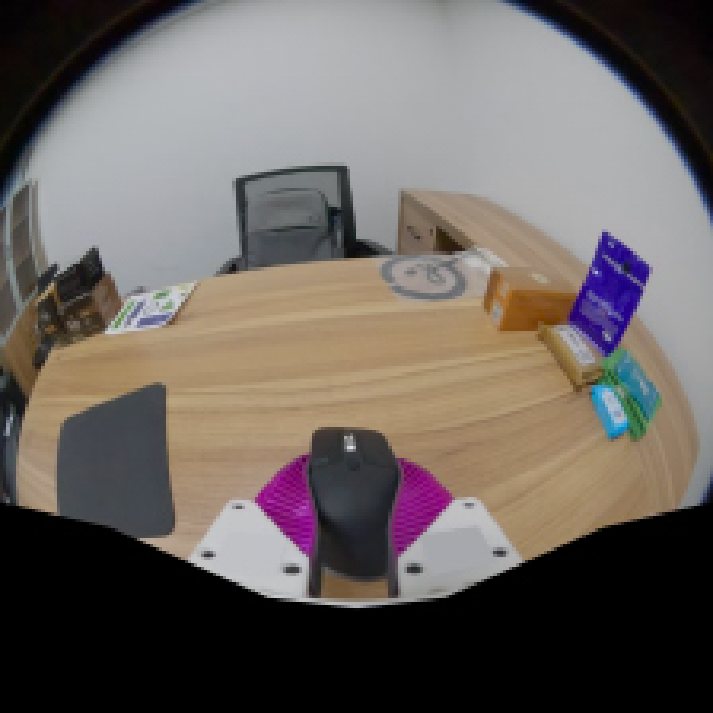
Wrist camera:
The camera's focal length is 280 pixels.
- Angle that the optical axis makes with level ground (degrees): 45 degrees
